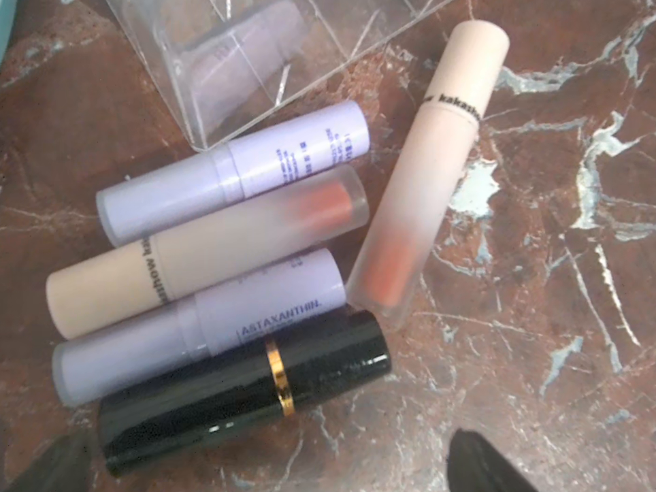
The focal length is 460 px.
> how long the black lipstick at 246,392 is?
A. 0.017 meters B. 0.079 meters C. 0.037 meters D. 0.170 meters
B
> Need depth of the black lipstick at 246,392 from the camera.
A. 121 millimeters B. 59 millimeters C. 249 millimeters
A
